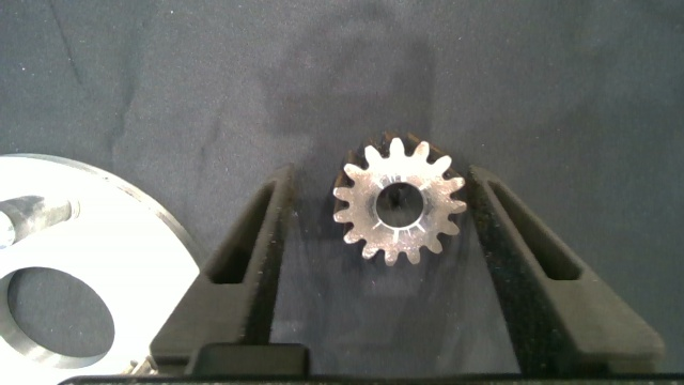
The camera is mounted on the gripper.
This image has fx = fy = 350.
> What's the distance to the spot at column 125, row 55 from the camera position? Answer in a sentence.
Relative to the camera, the spot at column 125, row 55 sits at a depth of 12.1cm.
> The spot at column 337, row 330 vs the spot at column 599, row 335: is the first one nearer the camera? (Y/N)
N
> How far does the spot at column 388, row 81 lie from the point of view of this shot? Answer in a sentence.
The picture puts the spot at column 388, row 81 at a depth of 12.1cm.
> Quick one: the spot at column 539, row 298 or the spot at column 439, row 301, which is farther out from the camera? Answer in a sentence.
When the spot at column 439, row 301 and the spot at column 539, row 298 are compared by camera distance, the farther is the spot at column 439, row 301.
